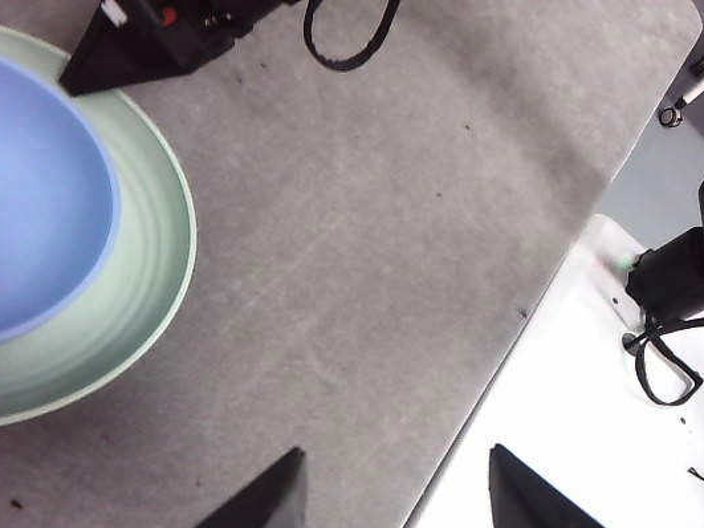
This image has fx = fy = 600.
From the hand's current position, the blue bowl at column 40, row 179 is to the left.
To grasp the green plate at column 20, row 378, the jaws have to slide left.
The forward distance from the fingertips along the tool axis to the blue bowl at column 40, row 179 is 19.5 cm.
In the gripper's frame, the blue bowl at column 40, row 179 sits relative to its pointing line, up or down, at 3.1 cm up.
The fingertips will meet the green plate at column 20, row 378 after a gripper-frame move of 16.6 cm left, 4.6 cm down and 13.3 cm forward.
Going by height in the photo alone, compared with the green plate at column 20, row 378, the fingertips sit lower.
